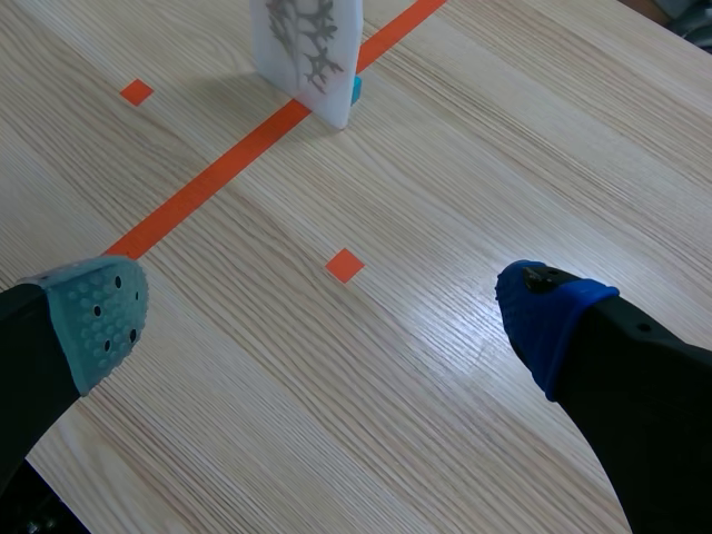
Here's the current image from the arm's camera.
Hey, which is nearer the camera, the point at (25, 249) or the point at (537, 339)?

point at (537, 339)

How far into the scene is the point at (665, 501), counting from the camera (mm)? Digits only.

68

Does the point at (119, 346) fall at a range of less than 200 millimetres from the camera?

yes

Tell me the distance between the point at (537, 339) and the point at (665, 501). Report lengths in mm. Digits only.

37

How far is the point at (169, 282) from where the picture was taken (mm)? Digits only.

288

